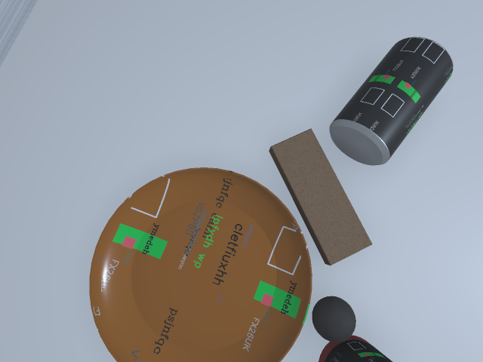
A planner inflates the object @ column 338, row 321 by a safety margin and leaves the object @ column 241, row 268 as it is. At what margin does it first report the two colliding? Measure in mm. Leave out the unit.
8
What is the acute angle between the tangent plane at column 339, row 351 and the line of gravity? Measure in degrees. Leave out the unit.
0
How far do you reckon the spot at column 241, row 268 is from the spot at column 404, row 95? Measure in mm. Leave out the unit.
226
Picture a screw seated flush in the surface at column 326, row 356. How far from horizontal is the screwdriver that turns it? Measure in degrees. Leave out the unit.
1
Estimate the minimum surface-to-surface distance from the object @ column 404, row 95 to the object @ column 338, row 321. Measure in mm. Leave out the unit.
135
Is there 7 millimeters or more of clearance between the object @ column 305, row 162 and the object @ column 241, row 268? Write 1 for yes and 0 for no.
1
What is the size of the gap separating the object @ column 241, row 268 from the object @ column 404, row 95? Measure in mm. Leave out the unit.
89
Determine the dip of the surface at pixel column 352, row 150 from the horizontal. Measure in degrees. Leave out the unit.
90
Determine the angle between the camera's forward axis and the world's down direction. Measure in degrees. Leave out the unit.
10
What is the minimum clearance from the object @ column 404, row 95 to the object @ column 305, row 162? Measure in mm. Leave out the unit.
14
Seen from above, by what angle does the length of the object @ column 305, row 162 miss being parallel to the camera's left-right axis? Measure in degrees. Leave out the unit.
65
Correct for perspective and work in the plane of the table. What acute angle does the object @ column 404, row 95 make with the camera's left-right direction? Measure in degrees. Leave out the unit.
51
